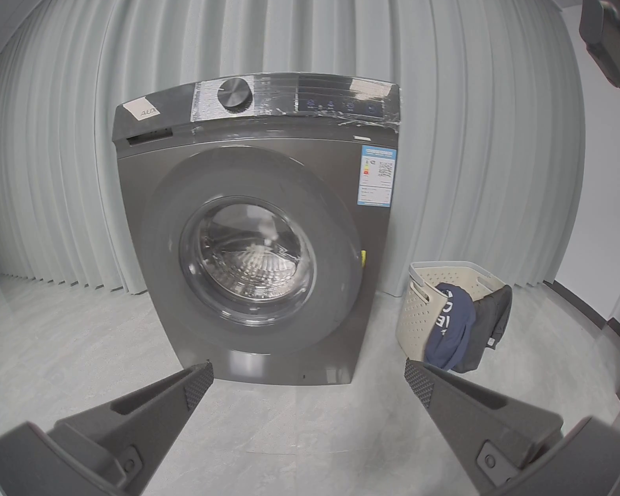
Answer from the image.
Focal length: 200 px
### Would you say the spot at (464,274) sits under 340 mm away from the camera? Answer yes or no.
no

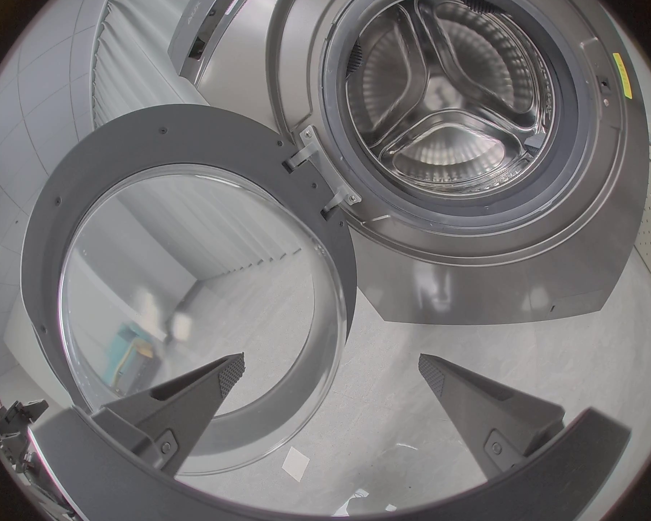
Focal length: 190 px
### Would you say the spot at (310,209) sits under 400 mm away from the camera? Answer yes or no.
yes

